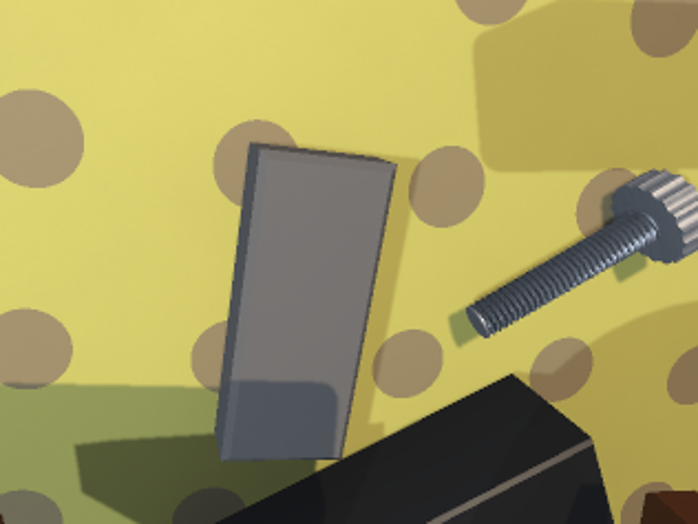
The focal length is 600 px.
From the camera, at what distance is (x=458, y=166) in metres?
0.128

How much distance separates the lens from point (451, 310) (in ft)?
0.455

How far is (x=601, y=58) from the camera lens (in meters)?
0.132

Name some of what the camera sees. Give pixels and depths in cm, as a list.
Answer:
- bolt (646, 219): 13.3 cm
- block (299, 301): 11.1 cm

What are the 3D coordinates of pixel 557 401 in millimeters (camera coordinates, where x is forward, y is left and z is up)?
(157, -51, -34)

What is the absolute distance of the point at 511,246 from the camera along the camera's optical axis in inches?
5.46

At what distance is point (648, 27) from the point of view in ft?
0.437

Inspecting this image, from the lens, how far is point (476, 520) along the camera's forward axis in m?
0.120

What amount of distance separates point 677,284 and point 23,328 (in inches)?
5.89

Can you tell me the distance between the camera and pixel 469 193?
0.430 feet

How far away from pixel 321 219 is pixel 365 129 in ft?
0.078

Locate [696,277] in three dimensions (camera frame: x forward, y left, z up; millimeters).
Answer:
(159, -84, -4)

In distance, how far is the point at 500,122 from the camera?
0.422ft
